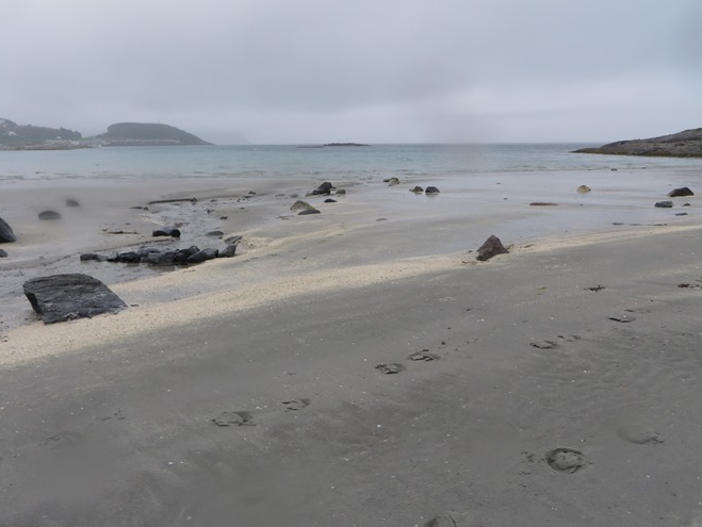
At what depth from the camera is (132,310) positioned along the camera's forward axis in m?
6.13

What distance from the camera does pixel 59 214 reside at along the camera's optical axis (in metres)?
16.5

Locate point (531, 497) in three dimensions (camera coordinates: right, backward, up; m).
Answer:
(0.88, -2.75, -1.15)

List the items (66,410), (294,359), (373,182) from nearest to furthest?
(66,410)
(294,359)
(373,182)

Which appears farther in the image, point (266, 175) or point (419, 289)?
point (266, 175)

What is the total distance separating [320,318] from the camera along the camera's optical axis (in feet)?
18.0

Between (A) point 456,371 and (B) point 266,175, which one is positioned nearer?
(A) point 456,371

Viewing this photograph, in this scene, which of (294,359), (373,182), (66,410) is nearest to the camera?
(66,410)

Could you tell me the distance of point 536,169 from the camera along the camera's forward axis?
134ft

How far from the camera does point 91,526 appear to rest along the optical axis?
2642mm

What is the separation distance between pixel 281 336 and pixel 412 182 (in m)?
24.9

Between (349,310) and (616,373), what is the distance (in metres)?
2.56

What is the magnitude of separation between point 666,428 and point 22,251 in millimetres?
11478

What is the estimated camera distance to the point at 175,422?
11.6 feet

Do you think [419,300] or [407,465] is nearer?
[407,465]

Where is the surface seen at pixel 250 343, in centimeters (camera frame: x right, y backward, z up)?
(-88, -489, -70)

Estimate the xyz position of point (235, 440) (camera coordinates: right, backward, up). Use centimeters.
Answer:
(-68, -331, -105)

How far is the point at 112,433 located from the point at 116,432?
25mm

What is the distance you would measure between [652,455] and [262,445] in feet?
7.12

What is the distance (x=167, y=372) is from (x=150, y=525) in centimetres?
179

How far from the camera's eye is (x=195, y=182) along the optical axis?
31.4 m

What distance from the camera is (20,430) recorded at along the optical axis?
11.4 ft

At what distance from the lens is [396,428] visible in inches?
134
